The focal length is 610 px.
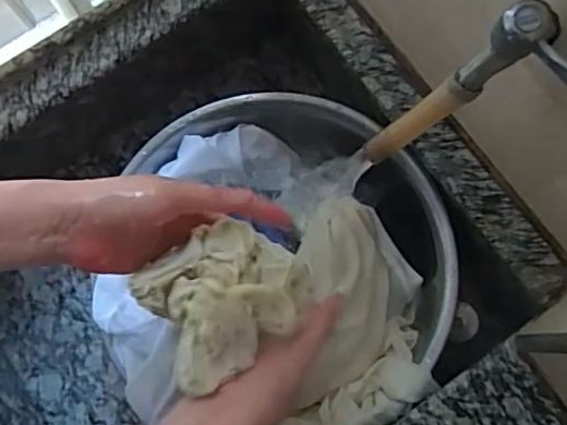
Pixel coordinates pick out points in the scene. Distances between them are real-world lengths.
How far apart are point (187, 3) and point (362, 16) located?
17.7cm

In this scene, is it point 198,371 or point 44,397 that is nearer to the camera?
point 198,371

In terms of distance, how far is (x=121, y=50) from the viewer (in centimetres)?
60.5

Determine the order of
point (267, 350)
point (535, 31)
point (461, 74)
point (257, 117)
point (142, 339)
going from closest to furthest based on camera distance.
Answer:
point (535, 31)
point (461, 74)
point (267, 350)
point (142, 339)
point (257, 117)

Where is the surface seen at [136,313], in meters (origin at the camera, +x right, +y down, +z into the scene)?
(-0.137, 0.094, 0.574)

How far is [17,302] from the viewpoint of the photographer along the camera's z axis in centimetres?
71.6

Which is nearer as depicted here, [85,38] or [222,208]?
[222,208]

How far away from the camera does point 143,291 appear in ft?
1.412

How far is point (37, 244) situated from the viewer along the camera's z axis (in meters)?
0.390

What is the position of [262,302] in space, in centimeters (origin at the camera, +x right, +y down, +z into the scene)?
(-1.5, 6.2, 42.4)

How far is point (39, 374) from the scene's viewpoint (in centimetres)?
69.2

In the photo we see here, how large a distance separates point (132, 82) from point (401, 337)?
0.402 m

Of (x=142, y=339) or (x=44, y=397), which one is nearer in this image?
(x=142, y=339)

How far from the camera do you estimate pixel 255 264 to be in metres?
0.443

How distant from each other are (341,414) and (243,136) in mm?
307

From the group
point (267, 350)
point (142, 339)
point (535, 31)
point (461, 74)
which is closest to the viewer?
point (535, 31)

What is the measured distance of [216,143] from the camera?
653mm

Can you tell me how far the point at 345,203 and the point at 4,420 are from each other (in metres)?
0.400

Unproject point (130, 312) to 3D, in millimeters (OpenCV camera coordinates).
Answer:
(-145, 94, 579)

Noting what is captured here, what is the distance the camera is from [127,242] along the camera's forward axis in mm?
410

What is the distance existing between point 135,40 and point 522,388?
485 millimetres

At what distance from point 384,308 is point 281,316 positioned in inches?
8.35

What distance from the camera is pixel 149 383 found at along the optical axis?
553mm
